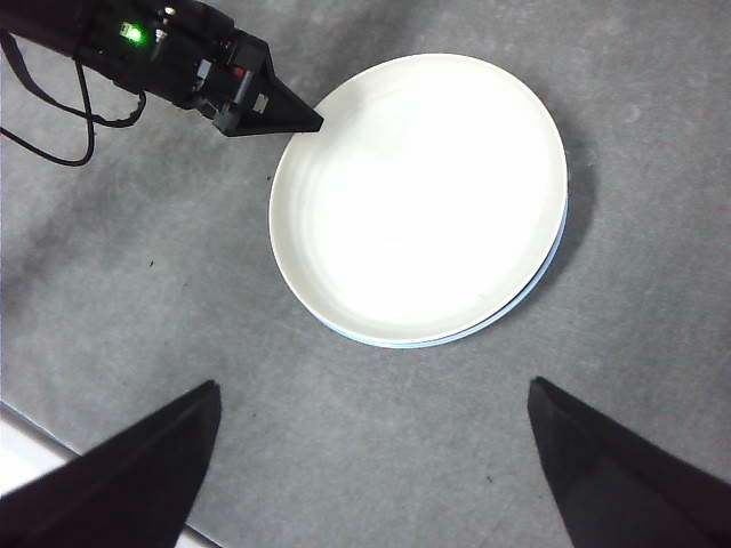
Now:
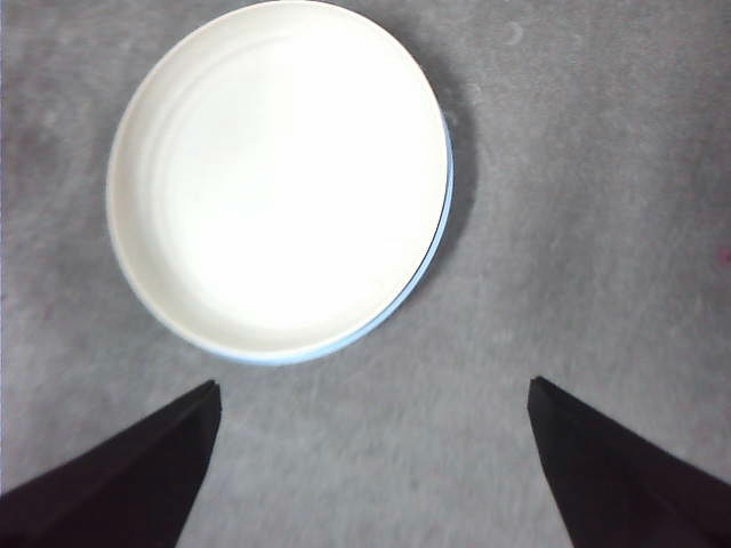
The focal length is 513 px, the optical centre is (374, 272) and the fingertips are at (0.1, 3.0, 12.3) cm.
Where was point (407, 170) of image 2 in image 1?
[522, 209]
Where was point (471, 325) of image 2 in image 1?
[561, 350]
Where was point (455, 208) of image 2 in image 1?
[562, 247]
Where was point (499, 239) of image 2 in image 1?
[598, 280]
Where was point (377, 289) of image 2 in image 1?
[480, 301]
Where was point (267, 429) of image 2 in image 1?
[362, 408]
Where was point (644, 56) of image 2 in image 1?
out of view
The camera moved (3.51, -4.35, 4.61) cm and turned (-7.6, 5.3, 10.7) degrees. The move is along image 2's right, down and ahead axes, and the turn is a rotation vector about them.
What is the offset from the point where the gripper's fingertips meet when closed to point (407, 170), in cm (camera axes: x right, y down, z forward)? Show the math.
Same point in image 1: (522, 209)
Lens distortion: small
With the camera's turn undone = (522, 209) rotated by (7.6, -5.3, -10.7) degrees = (455, 118)
Parallax in y = 118 - 170 = -52 px
Pixels from centre = 118 - 272 = -154 px
Depth = (focal length * move down - pixels from centre * move ahead) / parallax = (513 * (-4.35) - (-154) * 4.61) / (-52) = (-2231.55 - (-709.94)) / (-52) = -1521.61 / (-52) = 29.3 cm
Right of the camera = (x - centre x) * depth / focal length = (407 - 374) * 29.3 / 513 = 1.9 cm
Down from the camera = (y - centre y) * depth / focal length = (170 - 272) * 29.3 / 513 = -5.8 cm
Offset = (right, down, depth) - fingertips = (1.9, -5.8, 29.3) - (0.1, 3.0, 12.3) = (1.8, -8.8, 17.0) cm
Between the fingers? no
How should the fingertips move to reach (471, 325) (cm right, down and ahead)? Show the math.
Same point in image 1: (561, 350)
Lens distortion: small
With the camera's turn undone = (561, 350) rotated by (7.6, -5.3, -10.7) degrees = (512, 250)
Parallax in y = 250 - 325 = -75 px
Pixels from centre = 250 - 272 = -22 px
Depth = (focal length * move down - pixels from centre * move ahead) / parallax = (513 * (-4.35) - (-22) * 4.61) / (-75) = (-2231.55 - (-101.42)) / (-75) = -2130.13 / (-75) = 28.4 cm
Right of the camera = (x - centre x) * depth / focal length = (471 - 374) * 28.4 / 513 = 5.4 cm
Down from the camera = (y - centre y) * depth / focal length = (325 - 272) * 28.4 / 513 = 2.9 cm
Offset = (right, down, depth) - fingertips = (5.4, 2.9, 28.4) - (0.1, 3.0, 12.3) = (5.3, -0.1, 16.1) cm
Between the fingers? no
